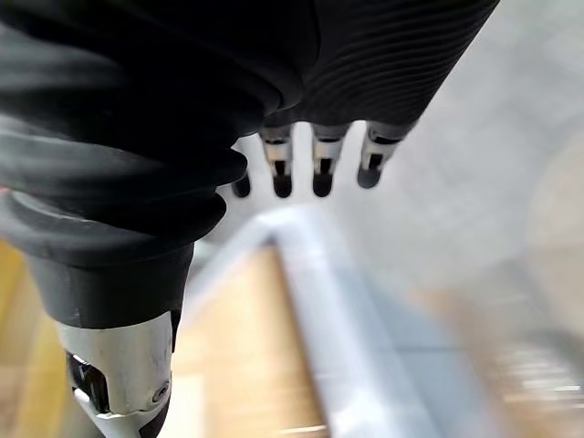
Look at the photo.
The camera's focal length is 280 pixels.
The estimated depth of point (37,92) from the camera is 0.040m.
Of point (143,396) and point (31,134), the more distant from the viewpoint is point (143,396).
Point (262,62) sits 0.054m from the camera.
The camera sees point (128,415) at a depth of 0.079m.
The z-distance from the camera to point (162,323) is 0.075m.
The z-distance from the camera to point (383,39) is 0.066m.
